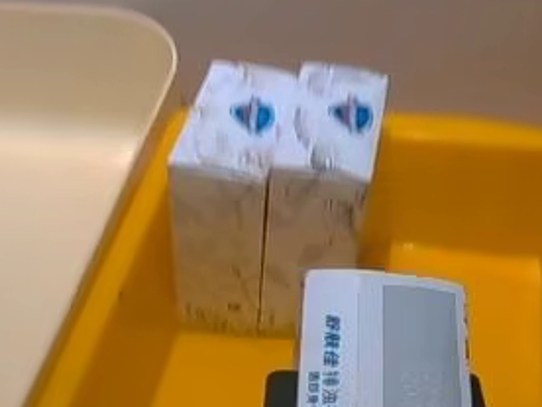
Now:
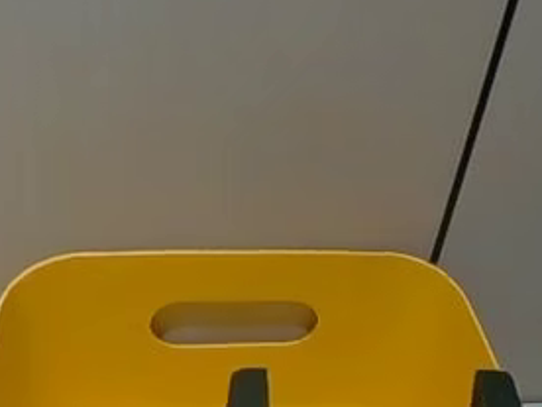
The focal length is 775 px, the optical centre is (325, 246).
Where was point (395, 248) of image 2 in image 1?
out of view
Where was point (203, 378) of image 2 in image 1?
out of view
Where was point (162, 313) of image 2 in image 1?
out of view
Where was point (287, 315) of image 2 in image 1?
out of view
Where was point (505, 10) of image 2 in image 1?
out of view
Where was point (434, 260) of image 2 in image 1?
out of view
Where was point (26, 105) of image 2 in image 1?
out of view
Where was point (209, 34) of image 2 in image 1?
out of view
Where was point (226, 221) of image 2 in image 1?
out of view
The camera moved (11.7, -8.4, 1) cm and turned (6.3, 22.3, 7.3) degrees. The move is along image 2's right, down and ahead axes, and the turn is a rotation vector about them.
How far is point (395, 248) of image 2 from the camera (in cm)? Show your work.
Same point in image 1: out of view, so can't triangulate
Estimated depth ≈ 37.0 cm
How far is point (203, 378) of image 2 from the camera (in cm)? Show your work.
Same point in image 1: out of view, so can't triangulate
Estimated depth ≈ 39.7 cm
